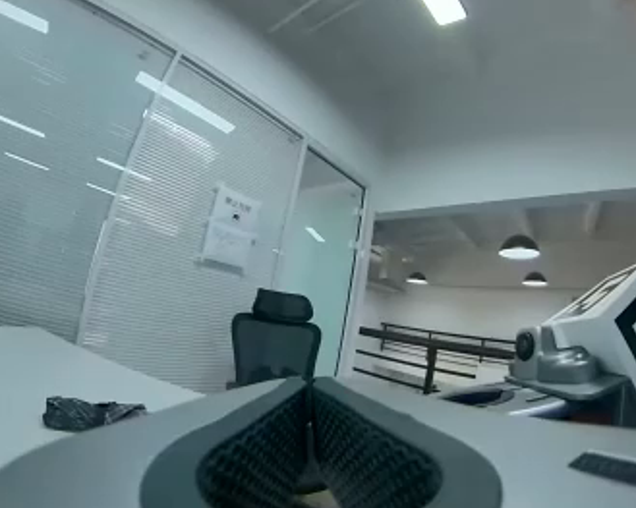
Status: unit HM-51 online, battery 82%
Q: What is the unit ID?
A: The unit ID is HM-51.
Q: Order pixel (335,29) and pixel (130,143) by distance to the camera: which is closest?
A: Pixel (130,143).
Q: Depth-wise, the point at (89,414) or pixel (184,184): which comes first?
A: The point at (89,414).
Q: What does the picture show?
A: A gripper's dark fingers point over a pale table in a bright office, with a black chair and a glass partition beyond.
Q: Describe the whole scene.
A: The view looks across a pale table in an office, with a gripper's dark textured fingers at the bottom and a crumpled black item to the left. Behind the table are a black mesh chair and a glass partition with blinds and a paper notice. On the right are a white and grey device, a dark railing and hanging dome lamps.
